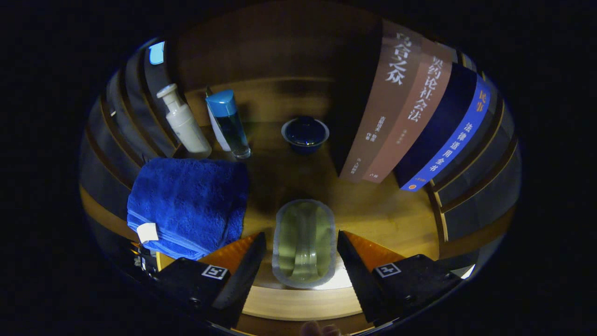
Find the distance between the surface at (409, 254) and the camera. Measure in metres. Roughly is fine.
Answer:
Looks like 0.16m.
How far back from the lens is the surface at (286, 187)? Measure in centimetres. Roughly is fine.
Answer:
Depth: 23cm.
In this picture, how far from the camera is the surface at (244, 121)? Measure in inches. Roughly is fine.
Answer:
Depth: 12in.
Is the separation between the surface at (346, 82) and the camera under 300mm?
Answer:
Yes.
